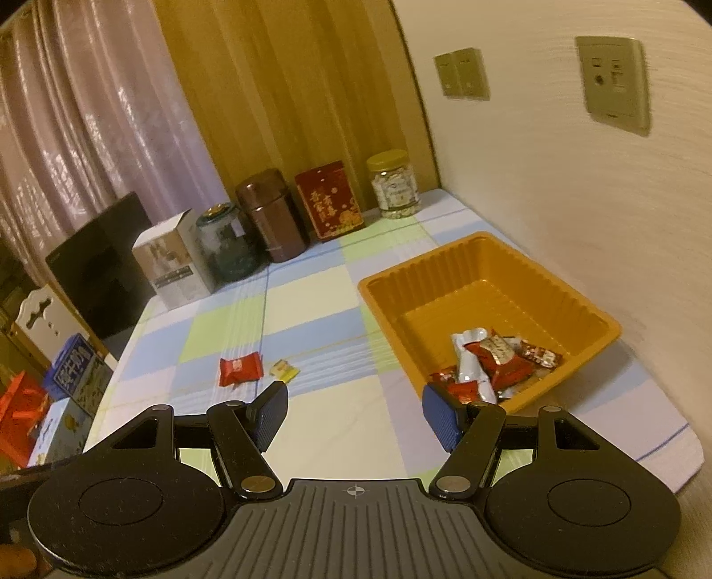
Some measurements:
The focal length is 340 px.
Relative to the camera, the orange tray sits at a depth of 47.7 centimeters.
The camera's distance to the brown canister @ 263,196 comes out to 65.3 centimeters.
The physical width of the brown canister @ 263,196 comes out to 9.4 centimeters.
